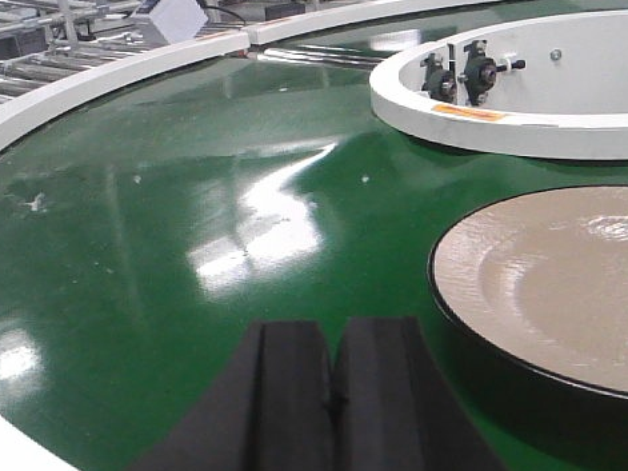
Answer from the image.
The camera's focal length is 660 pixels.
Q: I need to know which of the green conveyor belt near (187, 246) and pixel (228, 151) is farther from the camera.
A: pixel (228, 151)
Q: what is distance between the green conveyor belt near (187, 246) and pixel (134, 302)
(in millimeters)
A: 85
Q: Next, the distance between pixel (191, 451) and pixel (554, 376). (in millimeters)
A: 246
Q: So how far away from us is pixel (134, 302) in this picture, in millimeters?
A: 479
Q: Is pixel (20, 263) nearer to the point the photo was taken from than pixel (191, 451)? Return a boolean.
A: False
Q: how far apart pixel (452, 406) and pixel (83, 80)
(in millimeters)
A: 1071
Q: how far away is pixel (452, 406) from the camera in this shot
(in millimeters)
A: 97
